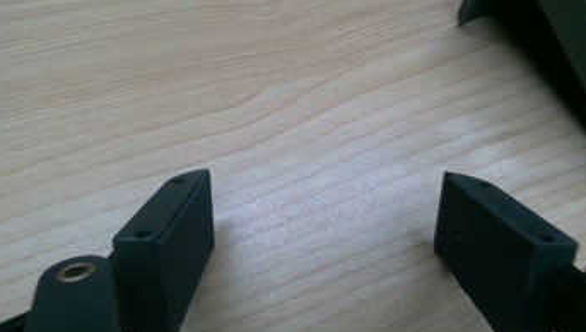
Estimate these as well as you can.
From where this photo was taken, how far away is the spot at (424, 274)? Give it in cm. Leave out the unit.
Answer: 10.6
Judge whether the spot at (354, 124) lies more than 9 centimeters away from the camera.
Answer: yep
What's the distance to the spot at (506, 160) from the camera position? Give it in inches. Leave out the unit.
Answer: 4.9
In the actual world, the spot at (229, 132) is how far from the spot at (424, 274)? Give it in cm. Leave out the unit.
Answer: 7.7
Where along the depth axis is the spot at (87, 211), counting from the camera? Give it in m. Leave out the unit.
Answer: 0.113
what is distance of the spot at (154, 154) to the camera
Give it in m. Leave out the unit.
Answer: 0.124
